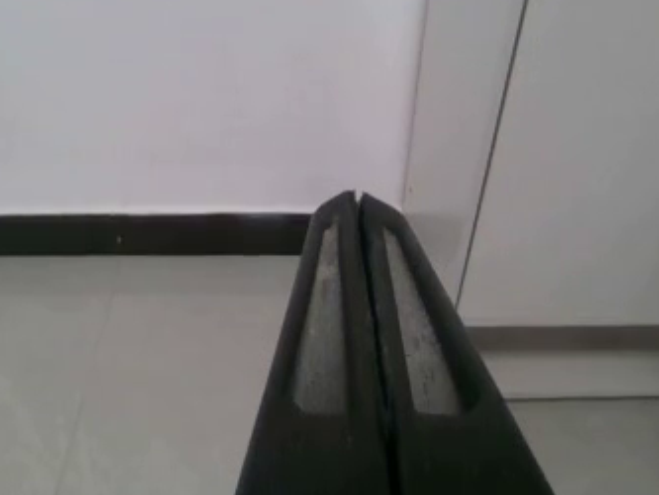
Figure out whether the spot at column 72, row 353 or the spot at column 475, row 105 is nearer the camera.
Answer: The spot at column 475, row 105 is closest.
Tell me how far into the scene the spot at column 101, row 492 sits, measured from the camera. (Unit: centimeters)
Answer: 60.1 cm from the camera.
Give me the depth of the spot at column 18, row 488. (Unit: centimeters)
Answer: Roughly 59.7 cm from the viewpoint.
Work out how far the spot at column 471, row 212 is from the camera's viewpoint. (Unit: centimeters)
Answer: Depth: 52.1 cm.
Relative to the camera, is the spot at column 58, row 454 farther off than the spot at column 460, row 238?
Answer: Yes.
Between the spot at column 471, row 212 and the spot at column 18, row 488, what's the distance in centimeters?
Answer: Straight line: 49.2 cm.
